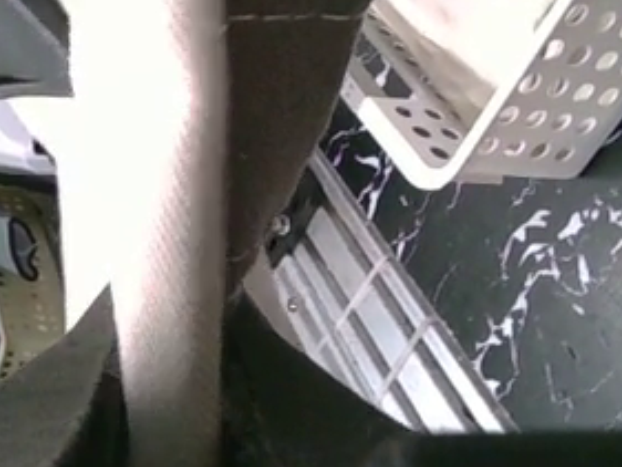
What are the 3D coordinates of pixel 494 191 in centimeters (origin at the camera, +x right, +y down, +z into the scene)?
(8.8, -2.1, 43.8)

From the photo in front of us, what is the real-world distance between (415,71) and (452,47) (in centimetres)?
2.2

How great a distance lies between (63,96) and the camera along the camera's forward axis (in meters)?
0.177

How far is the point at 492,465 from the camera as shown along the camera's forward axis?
4.1cm

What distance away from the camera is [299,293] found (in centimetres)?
55.3

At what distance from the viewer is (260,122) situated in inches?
4.44

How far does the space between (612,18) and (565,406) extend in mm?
169

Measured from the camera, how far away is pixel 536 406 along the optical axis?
1.350ft

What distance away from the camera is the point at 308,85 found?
4.54 inches

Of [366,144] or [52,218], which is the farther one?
[52,218]

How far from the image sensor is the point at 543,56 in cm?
32.3

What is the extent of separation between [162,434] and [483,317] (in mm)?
362

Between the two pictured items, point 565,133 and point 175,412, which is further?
point 565,133

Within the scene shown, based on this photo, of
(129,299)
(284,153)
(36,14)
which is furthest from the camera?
(36,14)

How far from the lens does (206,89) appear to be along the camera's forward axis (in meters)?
0.085

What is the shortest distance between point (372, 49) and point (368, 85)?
4.5cm

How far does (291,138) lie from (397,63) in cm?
31.7

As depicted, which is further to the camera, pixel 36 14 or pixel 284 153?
pixel 36 14

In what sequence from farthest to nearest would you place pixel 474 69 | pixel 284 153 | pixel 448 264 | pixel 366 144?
1. pixel 366 144
2. pixel 448 264
3. pixel 474 69
4. pixel 284 153

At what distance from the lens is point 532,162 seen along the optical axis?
0.372 metres

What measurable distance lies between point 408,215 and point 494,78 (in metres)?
0.115

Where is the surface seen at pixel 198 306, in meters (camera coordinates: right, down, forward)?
(-0.012, 0.007, 0.090)

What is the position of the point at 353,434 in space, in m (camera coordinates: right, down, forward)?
(0.003, 0.018, 0.079)
